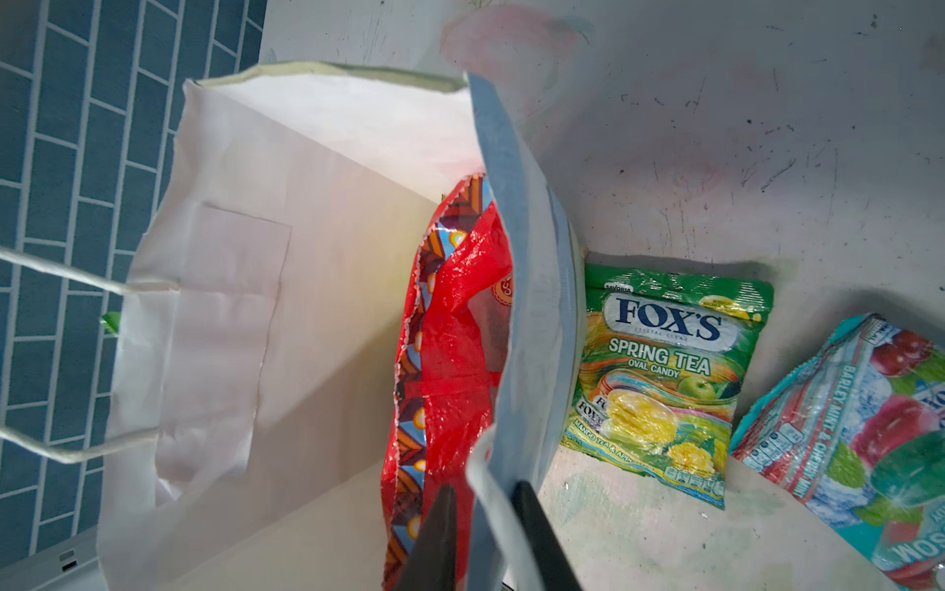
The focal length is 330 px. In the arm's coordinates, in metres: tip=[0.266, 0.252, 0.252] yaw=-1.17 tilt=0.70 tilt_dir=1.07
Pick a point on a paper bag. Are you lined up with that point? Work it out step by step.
Paper bag: pixel (255, 308)
Going straight down, the gripper lands at: (593, 388)
Gap right in the picture: about -0.130 m
Gap up in the picture: about 0.056 m
Picture right, in the arm's axes = (cos(yaw), sin(yaw)) = (cos(-1.17), sin(-1.17)) = (0.390, -0.921)
Picture up, in the arm's axes = (-sin(yaw), cos(yaw)) = (0.921, 0.390)
Move = gap right * picture right + gap up * picture up = -0.130 * (0.390, -0.921) + 0.056 * (0.921, 0.390) = (0.001, 0.142) m
New position = tip + move = (0.266, 0.252) + (0.001, 0.142) = (0.267, 0.394) m
Distance to move = sqrt(0.001^2 + 0.142^2) = 0.142 m
Lined up (within 0.02 m)? 0.142 >= 0.02, so no
